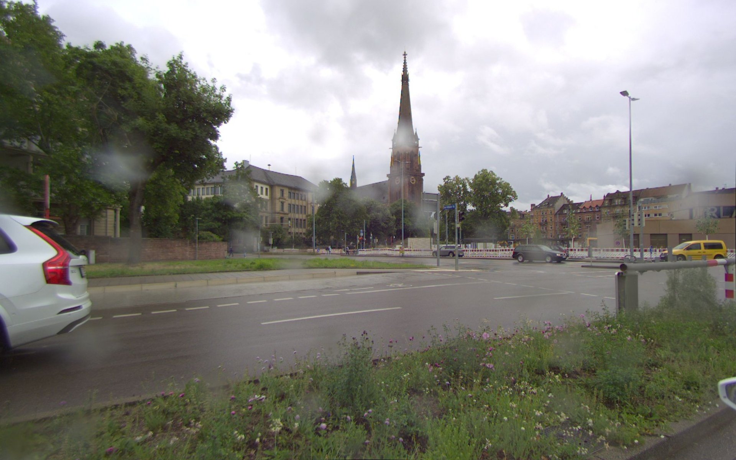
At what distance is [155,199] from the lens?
3612cm

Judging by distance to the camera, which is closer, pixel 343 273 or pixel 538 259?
pixel 343 273

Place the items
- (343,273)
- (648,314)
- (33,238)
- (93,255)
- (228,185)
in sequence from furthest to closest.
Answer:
(228,185) → (343,273) → (648,314) → (93,255) → (33,238)

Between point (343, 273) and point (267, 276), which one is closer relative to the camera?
point (267, 276)

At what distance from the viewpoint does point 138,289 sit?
4.57m

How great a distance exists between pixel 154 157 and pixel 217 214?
4200 cm

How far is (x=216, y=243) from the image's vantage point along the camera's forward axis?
49.9 metres

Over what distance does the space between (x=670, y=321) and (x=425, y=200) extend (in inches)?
860

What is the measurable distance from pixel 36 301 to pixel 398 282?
985 centimetres

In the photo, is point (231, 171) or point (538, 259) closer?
point (538, 259)

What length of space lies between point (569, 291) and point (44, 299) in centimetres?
1101

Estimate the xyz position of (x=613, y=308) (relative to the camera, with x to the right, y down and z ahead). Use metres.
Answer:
(3.58, 1.06, 5.57)

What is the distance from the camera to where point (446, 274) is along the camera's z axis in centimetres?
1493

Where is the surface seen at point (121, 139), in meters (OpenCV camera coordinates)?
(-12.87, -4.63, 19.48)

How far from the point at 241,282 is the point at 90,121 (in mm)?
11864

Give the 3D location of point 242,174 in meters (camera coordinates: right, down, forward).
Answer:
(-22.11, -9.52, 64.90)

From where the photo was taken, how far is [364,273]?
1599 cm

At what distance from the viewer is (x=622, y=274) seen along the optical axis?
590cm

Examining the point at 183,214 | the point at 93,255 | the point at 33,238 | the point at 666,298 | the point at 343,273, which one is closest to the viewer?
the point at 33,238

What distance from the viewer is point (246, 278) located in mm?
14119

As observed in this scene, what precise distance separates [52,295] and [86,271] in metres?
0.44

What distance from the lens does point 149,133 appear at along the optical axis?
1717 cm

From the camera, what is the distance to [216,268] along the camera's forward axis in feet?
53.5
